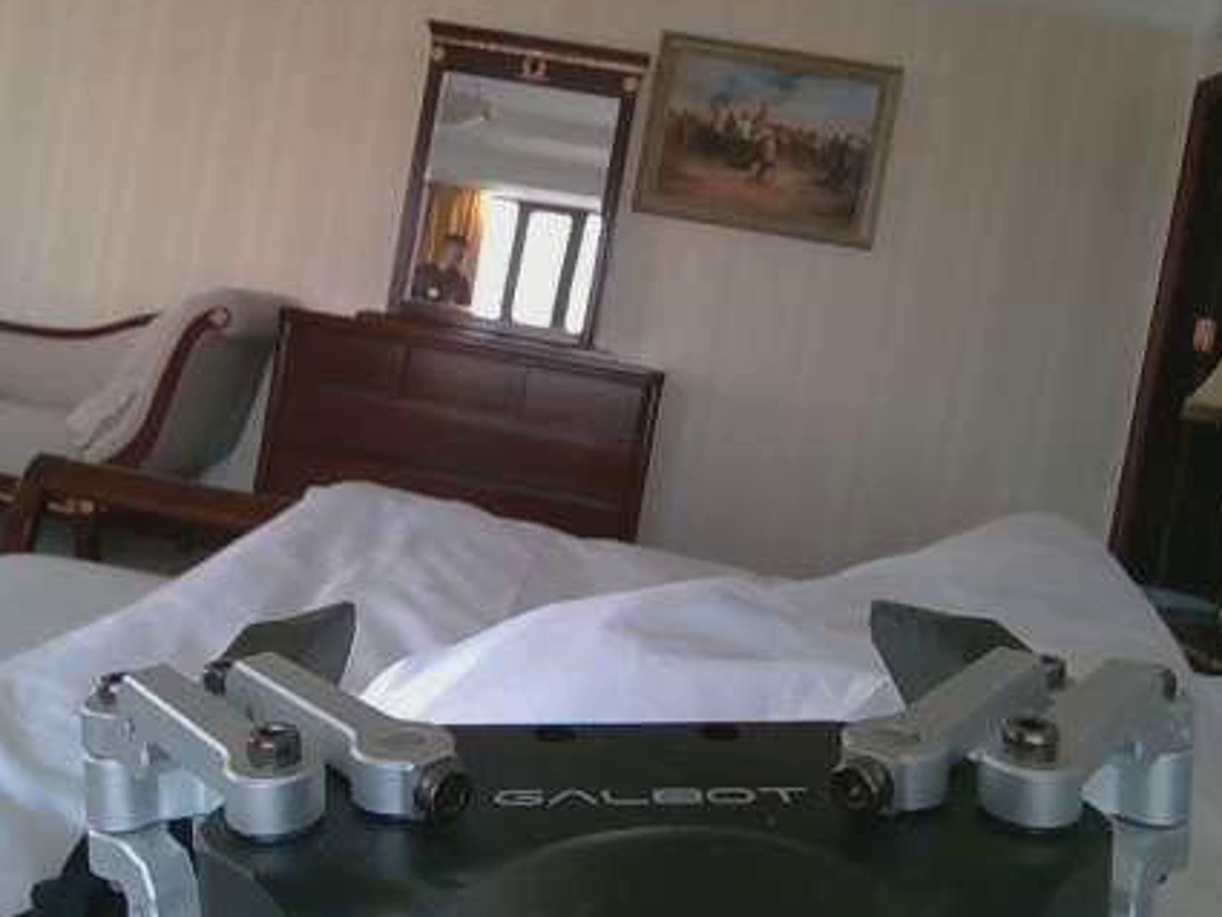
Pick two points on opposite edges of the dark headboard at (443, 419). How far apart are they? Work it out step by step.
Actual size ≈ 113.1 cm
Edges: (270, 396), (649, 447)
Apparent size = √((649 − 270)² + (447 − 396)²) = 382 px
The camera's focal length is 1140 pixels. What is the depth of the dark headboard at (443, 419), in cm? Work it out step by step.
Depth = focal length × actual size / apparent size = 1140 × 113.1 / 382 = 337.5 cm
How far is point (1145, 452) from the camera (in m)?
3.564
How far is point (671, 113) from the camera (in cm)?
375.0
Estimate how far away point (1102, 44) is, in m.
3.682
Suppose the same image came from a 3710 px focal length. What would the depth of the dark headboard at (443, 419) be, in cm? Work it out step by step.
Depth = focal length × actual size / apparent size = 3710 × 113.1 / 382 = 1098.4 cm
